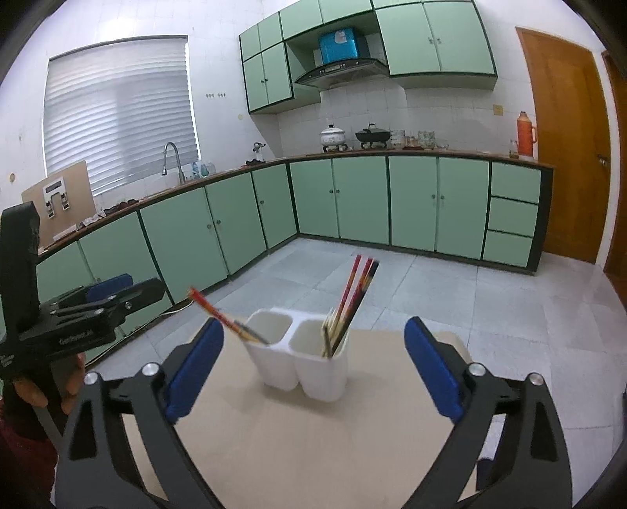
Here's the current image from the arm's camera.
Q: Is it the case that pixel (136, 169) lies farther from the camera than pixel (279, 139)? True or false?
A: false
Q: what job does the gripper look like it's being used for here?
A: It seems to be handling or sorting the thin sticks or utensils in the white holder on the table.
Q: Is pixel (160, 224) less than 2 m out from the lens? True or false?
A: true
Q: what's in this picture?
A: A wide-angle view of a kitchen with green cabinets and white tiled walls, with black and blue gripper fingers in front of a beige table holding a white two-compartment container of thin sticks or utensils, and another gripper held by a person at the left.
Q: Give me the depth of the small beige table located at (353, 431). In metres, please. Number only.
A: 0.27
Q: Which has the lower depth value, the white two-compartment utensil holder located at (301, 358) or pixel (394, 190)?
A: white two-compartment utensil holder located at (301, 358)
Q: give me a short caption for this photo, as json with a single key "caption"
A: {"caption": "gripper facing a white two-part holder on a beige table in a green kitchen"}
